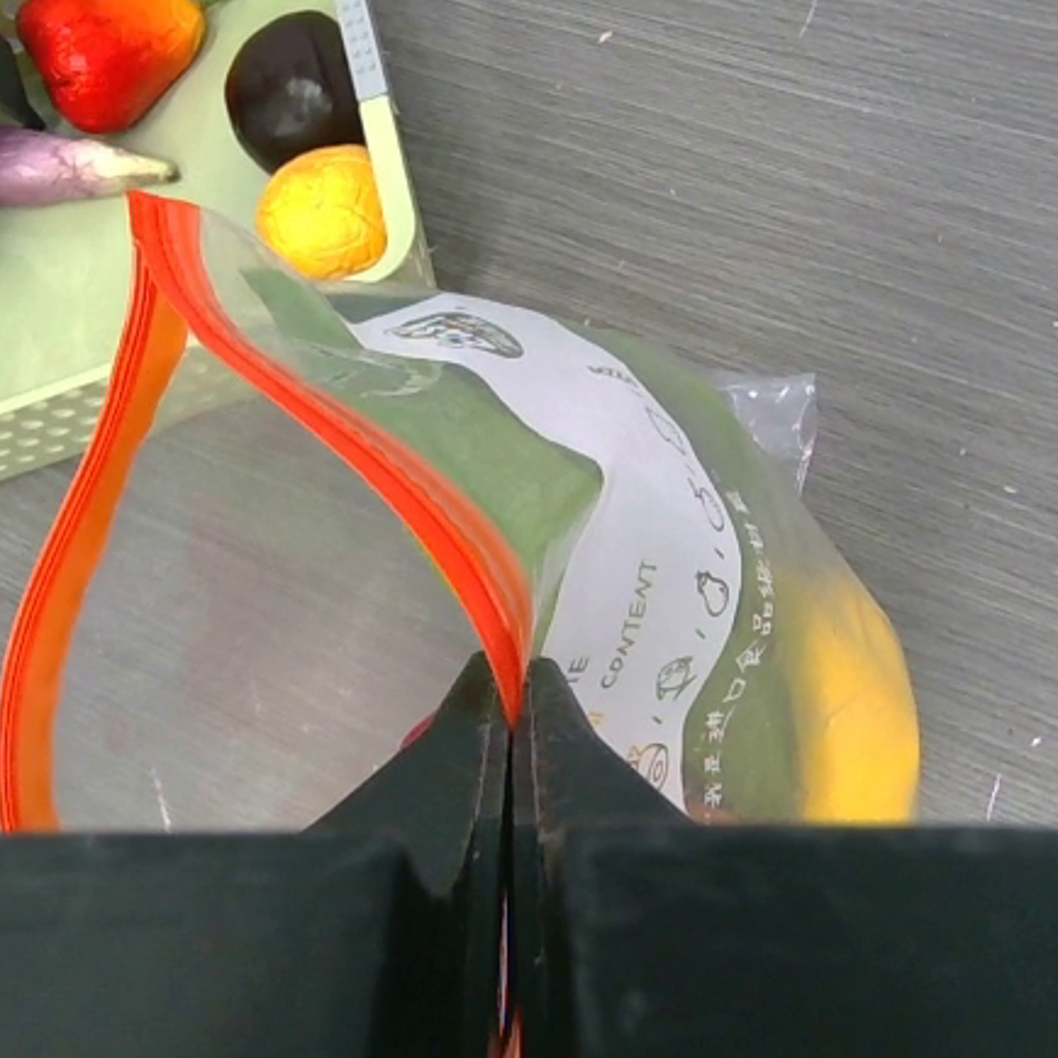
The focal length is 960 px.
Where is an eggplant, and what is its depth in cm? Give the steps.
Location: (291, 103)
Edges: (268, 26), (308, 149)
Size in the image = √((308 - 268)² + (149 - 26)²) = 129 px
True size ≈ 5.0 cm
Distance = focal length · true size / size in the image = 960 · 5.0 / 129 = 37.2 cm
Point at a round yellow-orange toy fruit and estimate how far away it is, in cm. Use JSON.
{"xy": [320, 208], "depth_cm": 35.4}
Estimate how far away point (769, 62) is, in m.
0.384
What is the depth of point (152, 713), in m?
0.414
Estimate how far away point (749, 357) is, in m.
0.374
